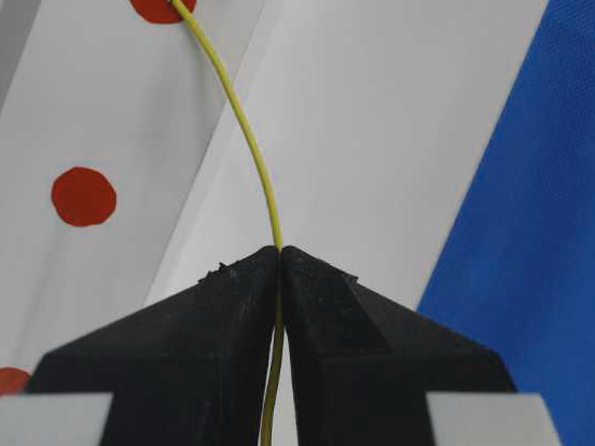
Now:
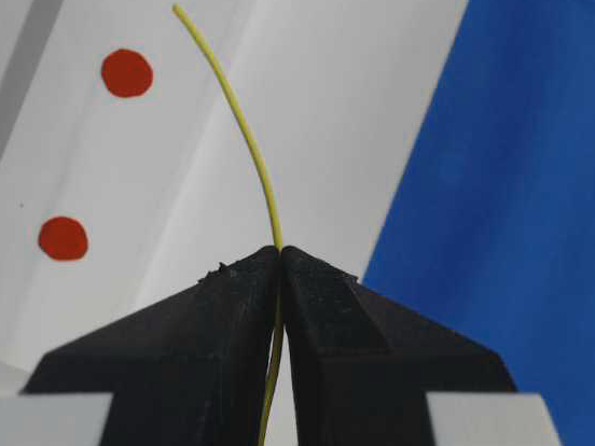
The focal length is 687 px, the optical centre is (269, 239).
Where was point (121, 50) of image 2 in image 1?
[75, 169]
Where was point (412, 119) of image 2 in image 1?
[437, 226]
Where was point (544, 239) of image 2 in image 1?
[589, 353]
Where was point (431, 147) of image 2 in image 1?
[459, 251]
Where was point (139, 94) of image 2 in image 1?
[100, 221]
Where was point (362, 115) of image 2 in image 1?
[377, 224]
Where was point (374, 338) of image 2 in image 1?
on the gripper
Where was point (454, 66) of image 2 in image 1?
[491, 155]
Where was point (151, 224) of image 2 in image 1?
hidden
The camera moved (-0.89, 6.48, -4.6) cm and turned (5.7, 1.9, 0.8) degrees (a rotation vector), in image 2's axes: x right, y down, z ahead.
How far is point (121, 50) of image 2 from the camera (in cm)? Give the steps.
Same point in image 1: (75, 169)
Lens distortion: small
Without the rotation = (75, 169) rotated by (-5.7, -1.9, -0.8) degrees = (51, 240)
Parallax in y = 240 - 50 = 190 px
Pixels from centre = 240 - 239 = 1 px
Depth = (focal length * move down - pixels from centre * move ahead) / parallax = (687 * 6.48 - 1 * (-4.6)) / 190 = (4451.76 - (-4.6)) / 190 = 4456.36 / 190 = 23.5 cm
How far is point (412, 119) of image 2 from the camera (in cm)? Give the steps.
Same point in image 1: (437, 226)
Lens distortion: small
Without the rotation = (437, 226) rotated by (-5.7, -1.9, -0.8) degrees = (414, 292)
Parallax in y = 292 - 119 = 173 px
Pixels from centre = 292 - 239 = 53 px
Depth = (focal length * move down - pixels from centre * move ahead) / parallax = (687 * 6.48 - 53 * (-4.6)) / 173 = (4451.76 - (-243.8)) / 173 = 4695.56 / 173 = 27.1 cm
